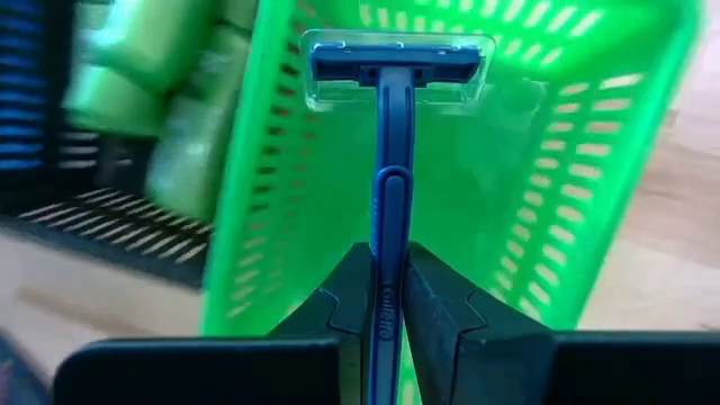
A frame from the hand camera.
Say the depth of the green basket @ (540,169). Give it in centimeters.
14.4 cm
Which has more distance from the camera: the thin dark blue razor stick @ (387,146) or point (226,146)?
Point (226,146)
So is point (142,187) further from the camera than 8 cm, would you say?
Yep
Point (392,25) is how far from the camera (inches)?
5.4 in
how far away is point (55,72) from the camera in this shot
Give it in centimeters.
15.3 cm
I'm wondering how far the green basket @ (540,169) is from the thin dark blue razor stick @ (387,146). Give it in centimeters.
8.9 cm
